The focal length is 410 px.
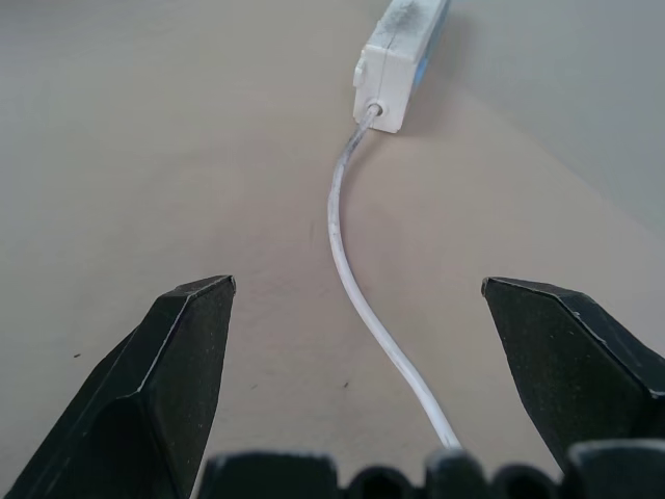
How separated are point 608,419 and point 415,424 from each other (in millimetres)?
122

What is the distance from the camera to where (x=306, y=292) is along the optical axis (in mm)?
206

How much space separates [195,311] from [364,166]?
19.8 centimetres

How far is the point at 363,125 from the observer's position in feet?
0.867

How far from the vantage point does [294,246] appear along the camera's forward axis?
8.66 inches

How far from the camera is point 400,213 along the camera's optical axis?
0.792 ft

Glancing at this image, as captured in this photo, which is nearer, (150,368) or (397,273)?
(150,368)

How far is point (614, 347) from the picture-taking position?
64 mm

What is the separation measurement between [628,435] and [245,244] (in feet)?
0.602

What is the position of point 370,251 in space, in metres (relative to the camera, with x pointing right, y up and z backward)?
(0.023, -0.001, -0.224)

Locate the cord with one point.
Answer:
(351, 284)

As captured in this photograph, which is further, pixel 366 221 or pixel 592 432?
pixel 366 221

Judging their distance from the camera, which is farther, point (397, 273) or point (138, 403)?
point (397, 273)

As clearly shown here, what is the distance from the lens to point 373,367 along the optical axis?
0.187 metres

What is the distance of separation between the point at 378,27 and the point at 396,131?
6.4 centimetres

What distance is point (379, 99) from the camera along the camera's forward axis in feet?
0.852

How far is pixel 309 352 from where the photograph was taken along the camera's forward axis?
7.42 inches

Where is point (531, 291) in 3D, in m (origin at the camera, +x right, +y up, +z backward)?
(0.041, -0.009, -0.083)
